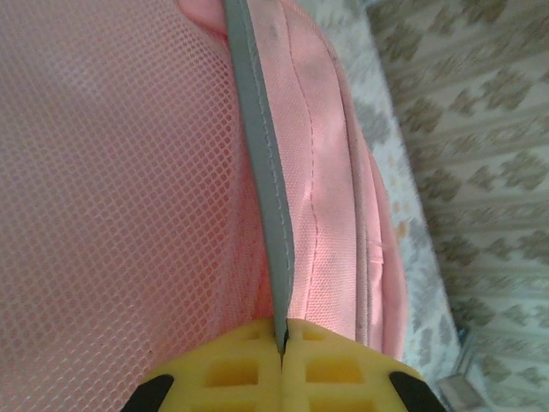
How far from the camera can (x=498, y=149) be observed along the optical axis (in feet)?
1.953

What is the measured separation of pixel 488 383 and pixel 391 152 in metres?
0.581

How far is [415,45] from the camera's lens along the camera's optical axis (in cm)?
62.6

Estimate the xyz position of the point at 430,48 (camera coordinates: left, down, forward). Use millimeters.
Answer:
(-278, -282, 612)

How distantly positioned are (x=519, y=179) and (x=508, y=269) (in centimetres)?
17.7

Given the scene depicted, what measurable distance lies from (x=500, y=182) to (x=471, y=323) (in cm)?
31.8

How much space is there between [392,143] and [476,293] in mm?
374

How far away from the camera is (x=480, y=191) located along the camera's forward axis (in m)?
0.636

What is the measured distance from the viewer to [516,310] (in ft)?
2.176

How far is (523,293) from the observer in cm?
64.5

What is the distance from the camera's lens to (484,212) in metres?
0.643

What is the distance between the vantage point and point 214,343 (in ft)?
0.248

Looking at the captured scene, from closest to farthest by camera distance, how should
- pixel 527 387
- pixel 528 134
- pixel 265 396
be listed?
pixel 265 396
pixel 528 134
pixel 527 387

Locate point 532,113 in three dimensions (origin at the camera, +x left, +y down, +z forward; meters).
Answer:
(-0.415, -0.148, 0.549)

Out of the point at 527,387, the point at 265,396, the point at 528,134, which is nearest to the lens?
the point at 265,396

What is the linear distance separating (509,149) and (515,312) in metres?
0.323

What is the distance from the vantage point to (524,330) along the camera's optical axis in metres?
0.665

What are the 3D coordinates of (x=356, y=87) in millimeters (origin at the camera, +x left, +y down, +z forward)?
(-128, -186, 538)

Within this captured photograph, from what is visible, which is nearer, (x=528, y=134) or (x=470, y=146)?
(x=528, y=134)

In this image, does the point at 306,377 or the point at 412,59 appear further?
the point at 412,59

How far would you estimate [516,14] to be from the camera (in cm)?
52.2

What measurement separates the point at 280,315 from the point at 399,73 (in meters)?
0.680

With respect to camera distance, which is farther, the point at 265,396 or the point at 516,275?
the point at 516,275
